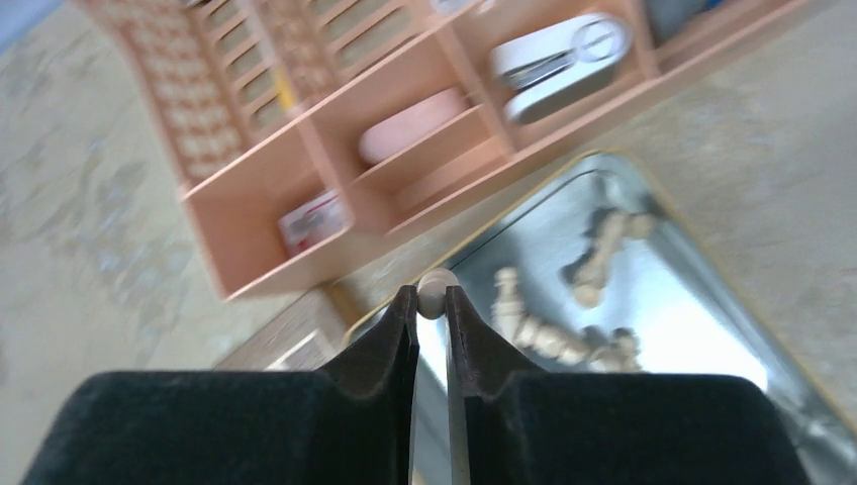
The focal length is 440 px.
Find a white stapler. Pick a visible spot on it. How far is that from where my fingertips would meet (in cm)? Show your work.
Where the fingertips would meet: at (431, 294), depth ≈ 15.0 cm
White stapler: at (558, 63), depth ≈ 22.1 cm
Forward = object depth − fingertip depth = 22.1 − 15.0 = 7.1 cm
Right of the fingertips ≈ 6.3 cm
Down from the fingertips ≈ -11.0 cm
Distance = √(forward² + right² + down²) = √(7.1² + 6.3² + (-11.0)²) = 14.5 cm
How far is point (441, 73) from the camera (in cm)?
23.2
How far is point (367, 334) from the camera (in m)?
0.100
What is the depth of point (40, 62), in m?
0.398
